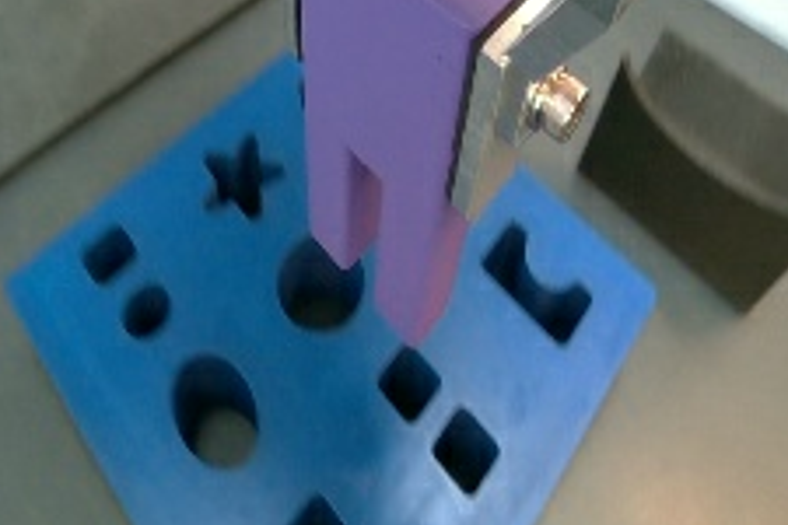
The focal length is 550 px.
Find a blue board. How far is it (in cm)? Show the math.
Location: (197, 295)
Edges: (58, 241), (539, 506)
Size in the image = sqrt((539 - 58)^2 + (506 - 241)^2) = 549 px
Real size ≈ 24.3 cm
Distance = focal length * real size / size in the image = 550 * 24.3 / 549 = 24.3 cm
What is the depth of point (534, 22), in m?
0.106
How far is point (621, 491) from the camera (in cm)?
27.8
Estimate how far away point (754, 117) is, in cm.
36.8
